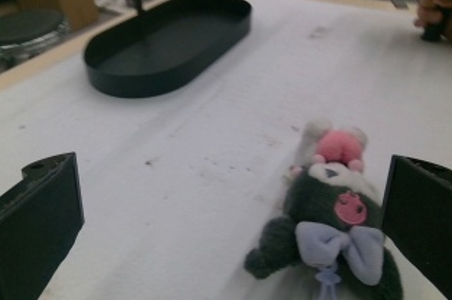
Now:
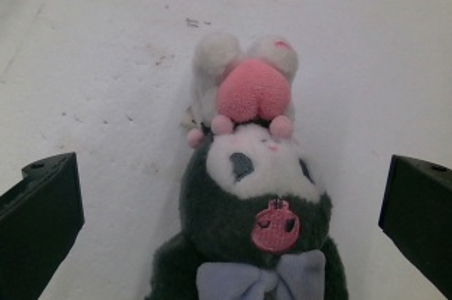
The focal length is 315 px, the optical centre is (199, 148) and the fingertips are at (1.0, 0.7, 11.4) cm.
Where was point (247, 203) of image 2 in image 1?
[334, 188]
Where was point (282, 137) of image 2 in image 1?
[356, 169]
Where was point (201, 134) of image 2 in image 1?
[301, 169]
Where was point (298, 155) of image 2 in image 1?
[366, 180]
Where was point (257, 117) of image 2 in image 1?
[340, 160]
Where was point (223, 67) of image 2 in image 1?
[322, 130]
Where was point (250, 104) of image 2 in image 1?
[338, 148]
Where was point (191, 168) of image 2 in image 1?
[296, 179]
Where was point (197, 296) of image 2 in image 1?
[295, 240]
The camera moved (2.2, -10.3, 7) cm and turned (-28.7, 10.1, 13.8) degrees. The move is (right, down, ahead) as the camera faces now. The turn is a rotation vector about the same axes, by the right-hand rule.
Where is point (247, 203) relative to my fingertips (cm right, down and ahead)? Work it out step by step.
Same point in image 1: (334, 188)
Lens distortion: small
With the camera's turn undone = (334, 188) rotated by (28.7, -10.1, -13.8) degrees = (267, -1)
Parallax in y = -1 - 203 = -204 px
Pixels from centre = -1 - 148 = -149 px
Depth = (focal length × move down - pixels from centre × move ahead) / parallax = (315 × (-10.3) - (-149) × 7) / (-204) = (-3244.5 - (-1043)) / (-204) = -2201.5 / (-204) = 10.8 cm
Right of the camera = (x - centre x) × depth / focal length = (247 - 199) × 10.8 / 315 = 1.6 cm
Down from the camera = (y - centre y) × depth / focal length = (203 - 148) × 10.8 / 315 = 1.9 cm
From the fingertips = (right, down, depth) - fingertips = (1.6, 1.9, 10.8) - (1.0, 0.7, 11.4) = (0.6, 1.2, -0.6) cm
Between the fingers? yes
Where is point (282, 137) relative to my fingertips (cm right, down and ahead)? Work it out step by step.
Same point in image 1: (356, 169)
Lens distortion: small
With the camera's turn undone = (356, 169) rotated by (28.7, -10.1, -13.8) degrees = (287, -28)
Parallax in y = -28 - 137 = -165 px
Pixels from centre = -28 - 148 = -176 px
Depth = (focal length × move down - pixels from centre × move ahead) / parallax = (315 × (-10.3) - (-176) × 7) / (-165) = (-3244.5 - (-1232)) / (-165) = -2012.5 / (-165) = 12.2 cm
Right of the camera = (x - centre x) × depth / focal length = (282 - 199) × 12.2 / 315 = 3.2 cm
Down from the camera = (y - centre y) × depth / focal length = (137 - 148) × 12.2 / 315 = -0.4 cm
From the fingertips = (right, down, depth) - fingertips = (3.2, -0.4, 12.2) - (1.0, 0.7, 11.4) = (2.2, -1.1, 0.8) cm
Between the fingers? maybe
